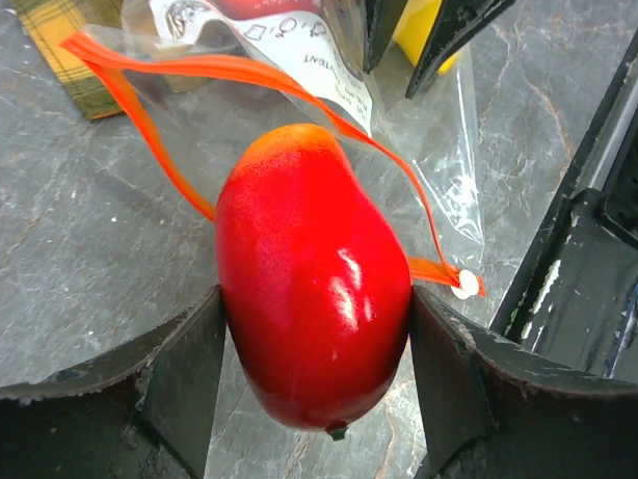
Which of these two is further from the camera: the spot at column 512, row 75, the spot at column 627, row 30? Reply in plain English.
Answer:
The spot at column 627, row 30 is further.
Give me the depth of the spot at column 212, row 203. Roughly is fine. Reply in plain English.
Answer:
The camera is 25 cm from the spot at column 212, row 203.
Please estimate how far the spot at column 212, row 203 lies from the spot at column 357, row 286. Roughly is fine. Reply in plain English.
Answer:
It's about 15 cm.
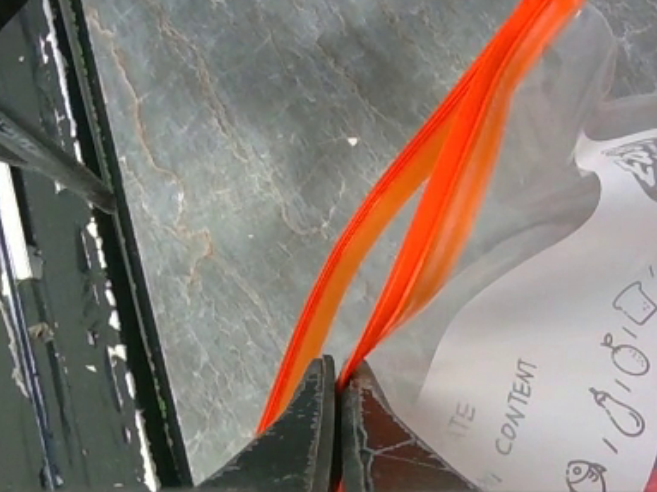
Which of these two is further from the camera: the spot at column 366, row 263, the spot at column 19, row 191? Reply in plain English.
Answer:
The spot at column 19, row 191 is further.
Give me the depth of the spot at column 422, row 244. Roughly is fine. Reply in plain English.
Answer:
The camera is 12 cm from the spot at column 422, row 244.
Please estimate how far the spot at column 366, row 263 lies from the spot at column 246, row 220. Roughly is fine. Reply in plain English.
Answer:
It's about 6 cm.
